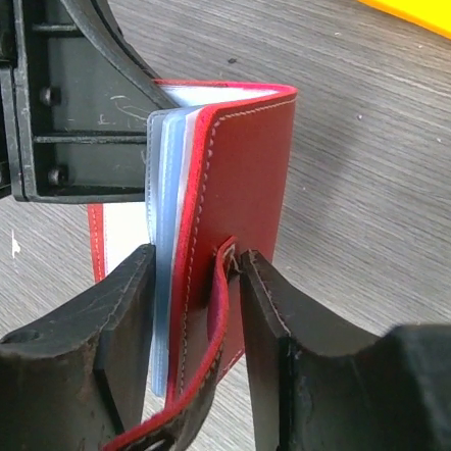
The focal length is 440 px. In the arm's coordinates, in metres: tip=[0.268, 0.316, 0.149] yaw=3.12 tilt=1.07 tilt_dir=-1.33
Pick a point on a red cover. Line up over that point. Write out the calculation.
Red cover: at (241, 147)
Going straight down, the gripper lands at: (293, 260)
Gap right in the image ≈ 0.019 m, ignoring height (the point only appears left of the landing spot because of the viewpoint)
Gap up in the image ≈ 0.034 m
Image right, in the arm's axes = (cos(yaw), sin(yaw)) = (cos(3.12), sin(3.12)) = (-1.000, 0.022)
Image up, in the arm's axes = (-sin(yaw), cos(yaw)) = (-0.022, -1.000)
Move = gap right × image right + gap up × image up = 0.019 × (-1.000, 0.022) + 0.034 × (-0.022, -1.000) = (-0.020, -0.034) m
New position = tip + move = (0.268, 0.316) + (-0.020, -0.034) = (0.248, 0.282) m
Length of the move = √((-0.020)² + (-0.034)²) = 0.039 m
Lined up before the move (within 0.02 m)? 0.039 ≥ 0.02, so no
